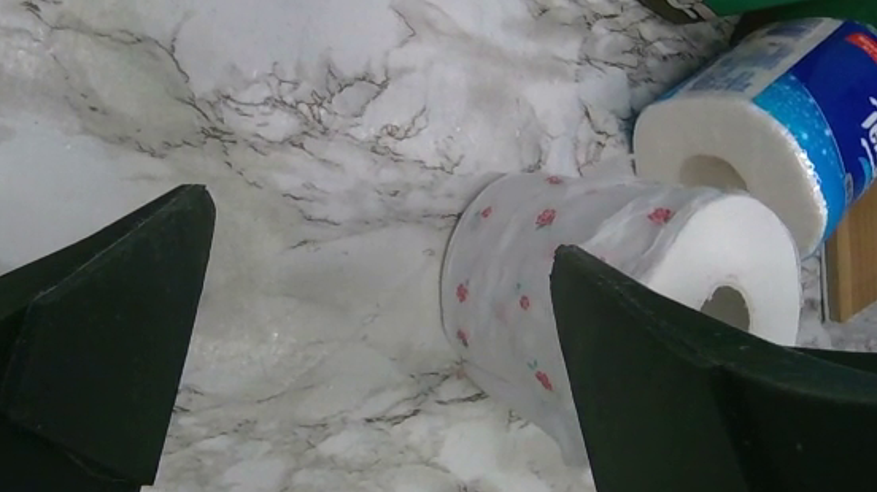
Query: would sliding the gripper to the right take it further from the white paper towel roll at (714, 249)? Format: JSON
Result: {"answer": false}
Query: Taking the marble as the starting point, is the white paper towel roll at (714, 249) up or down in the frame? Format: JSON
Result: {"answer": "down"}
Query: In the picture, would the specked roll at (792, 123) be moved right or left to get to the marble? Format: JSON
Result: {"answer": "left"}
